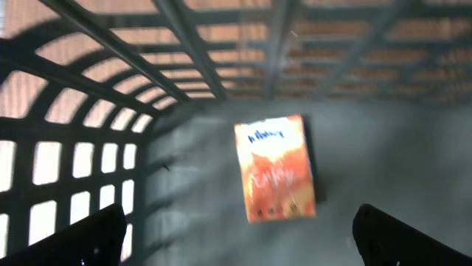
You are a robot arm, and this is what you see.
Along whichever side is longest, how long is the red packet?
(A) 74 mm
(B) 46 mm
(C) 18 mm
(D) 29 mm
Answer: (A)
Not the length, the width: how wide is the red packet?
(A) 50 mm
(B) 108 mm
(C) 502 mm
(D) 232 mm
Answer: (A)
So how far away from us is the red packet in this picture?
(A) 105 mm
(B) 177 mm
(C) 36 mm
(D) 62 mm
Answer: (B)
